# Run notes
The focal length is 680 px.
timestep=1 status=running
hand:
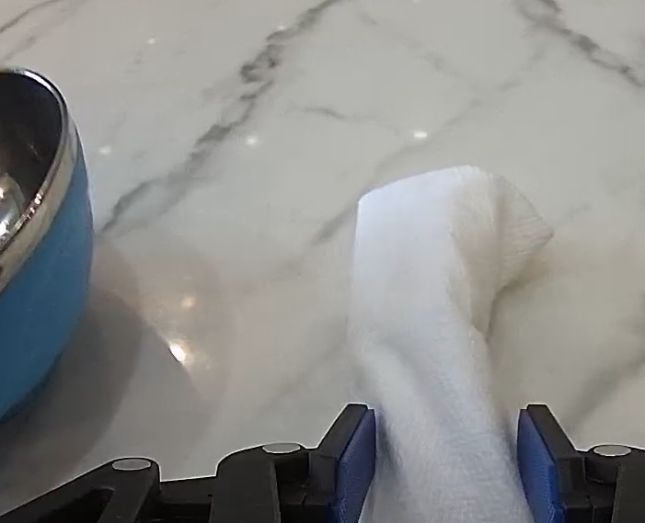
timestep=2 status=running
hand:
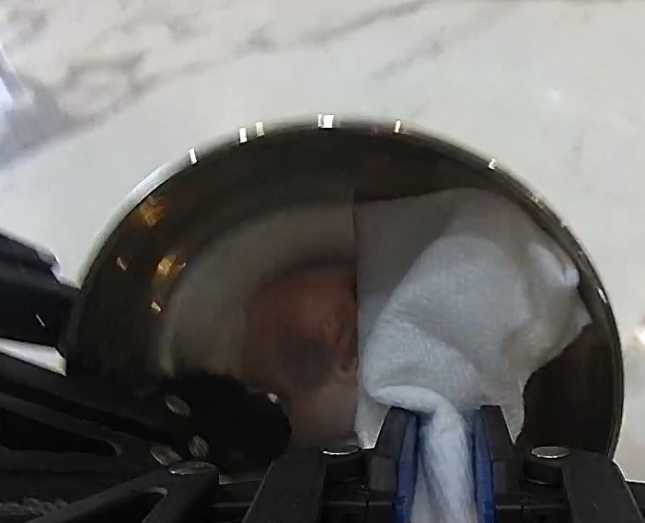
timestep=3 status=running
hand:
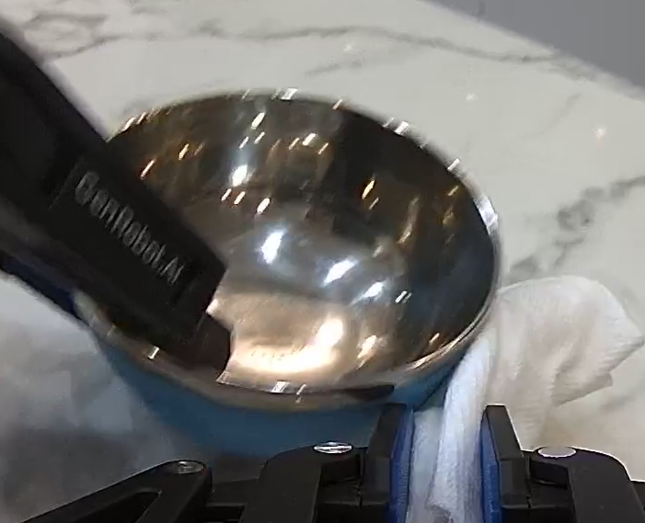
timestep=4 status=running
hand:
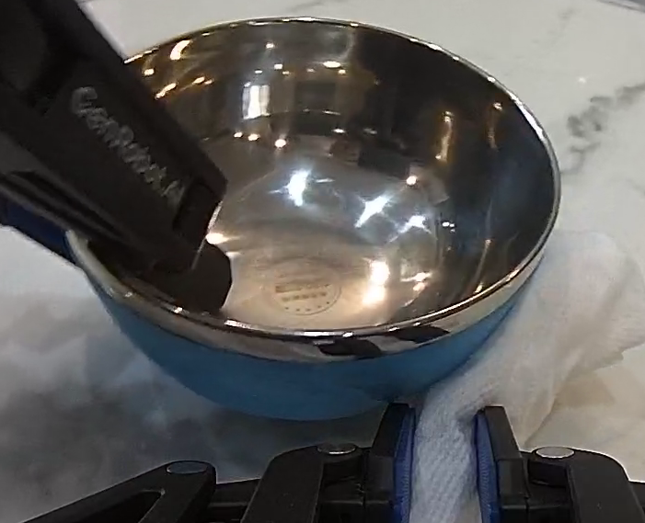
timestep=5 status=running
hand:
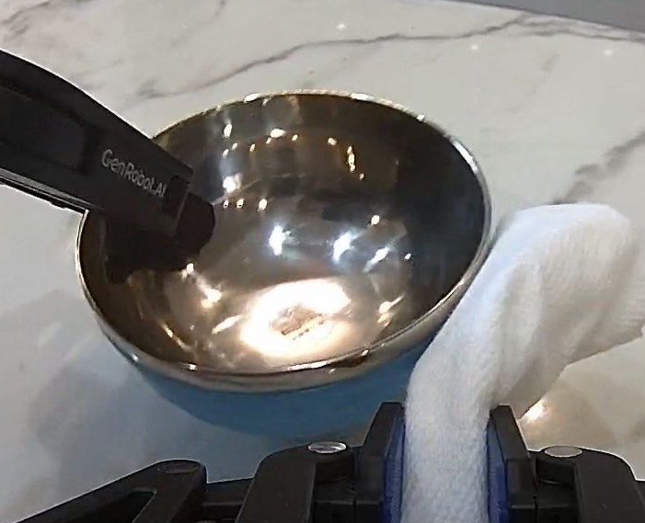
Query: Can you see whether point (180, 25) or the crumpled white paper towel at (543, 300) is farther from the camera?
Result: point (180, 25)
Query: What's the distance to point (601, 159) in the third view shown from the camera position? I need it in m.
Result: 0.389 metres
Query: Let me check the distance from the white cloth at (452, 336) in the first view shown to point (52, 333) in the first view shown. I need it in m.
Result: 0.104 metres
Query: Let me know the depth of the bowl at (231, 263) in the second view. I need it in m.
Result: 0.140 metres
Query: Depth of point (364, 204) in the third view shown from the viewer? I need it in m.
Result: 0.237 metres
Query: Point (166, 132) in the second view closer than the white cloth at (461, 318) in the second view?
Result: no
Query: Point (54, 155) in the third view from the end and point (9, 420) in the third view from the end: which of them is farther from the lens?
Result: point (9, 420) in the third view from the end
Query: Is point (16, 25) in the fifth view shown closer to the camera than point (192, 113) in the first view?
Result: no
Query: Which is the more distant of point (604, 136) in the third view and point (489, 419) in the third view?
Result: point (604, 136) in the third view
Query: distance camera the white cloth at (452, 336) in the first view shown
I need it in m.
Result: 0.143 metres
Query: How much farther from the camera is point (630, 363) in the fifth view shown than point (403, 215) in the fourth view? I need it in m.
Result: 0.042 metres
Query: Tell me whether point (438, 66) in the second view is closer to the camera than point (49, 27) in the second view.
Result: yes
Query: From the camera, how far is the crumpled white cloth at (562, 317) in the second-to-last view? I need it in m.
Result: 0.148 metres
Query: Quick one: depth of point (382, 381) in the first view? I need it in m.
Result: 0.144 metres
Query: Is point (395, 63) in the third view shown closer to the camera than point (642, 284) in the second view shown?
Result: no
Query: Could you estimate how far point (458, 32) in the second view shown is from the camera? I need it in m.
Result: 0.350 metres
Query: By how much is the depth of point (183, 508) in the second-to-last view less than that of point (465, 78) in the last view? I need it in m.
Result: 0.308 metres
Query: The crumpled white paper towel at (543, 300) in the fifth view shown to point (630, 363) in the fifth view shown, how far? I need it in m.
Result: 0.119 metres
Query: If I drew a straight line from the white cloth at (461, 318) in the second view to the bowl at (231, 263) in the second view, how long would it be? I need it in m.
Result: 0.047 metres
